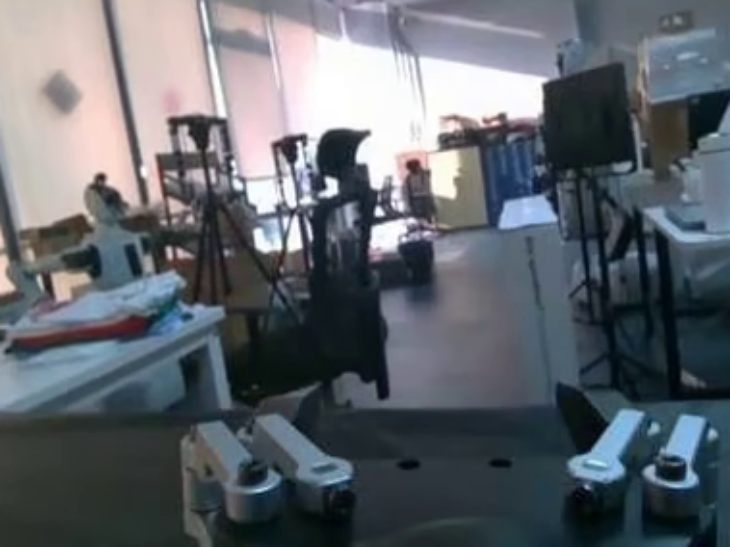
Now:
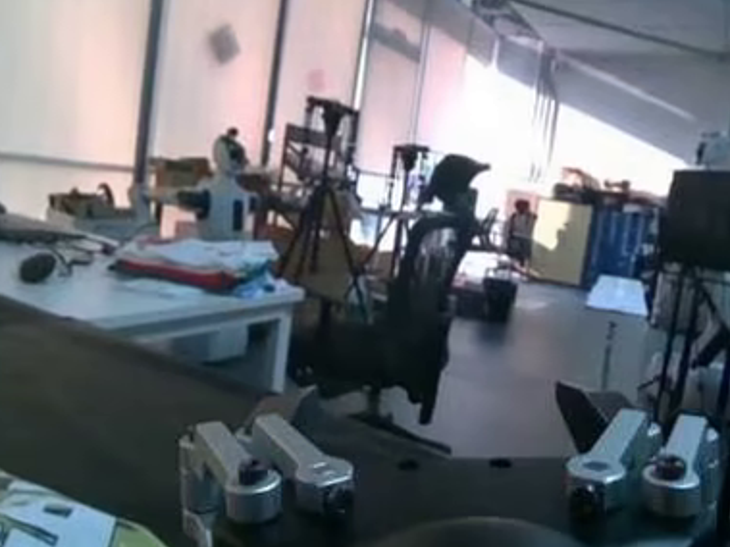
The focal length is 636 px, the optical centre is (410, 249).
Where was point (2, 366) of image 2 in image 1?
out of view
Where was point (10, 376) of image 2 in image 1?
out of view
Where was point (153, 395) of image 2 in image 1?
[91, 457]
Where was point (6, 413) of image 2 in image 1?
out of view
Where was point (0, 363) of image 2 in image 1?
out of view
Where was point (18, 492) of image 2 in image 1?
out of view
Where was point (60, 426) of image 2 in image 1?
out of view
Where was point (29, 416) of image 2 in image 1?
out of view
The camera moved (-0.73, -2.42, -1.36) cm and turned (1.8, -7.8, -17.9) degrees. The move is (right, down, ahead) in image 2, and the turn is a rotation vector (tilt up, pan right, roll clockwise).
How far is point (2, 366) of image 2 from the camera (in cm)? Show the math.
In image 1: out of view, so can't triangulate
Depth ≈ 72.0 cm
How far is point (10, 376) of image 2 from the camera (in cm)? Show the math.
In image 1: out of view, so can't triangulate
Depth ≈ 69.7 cm
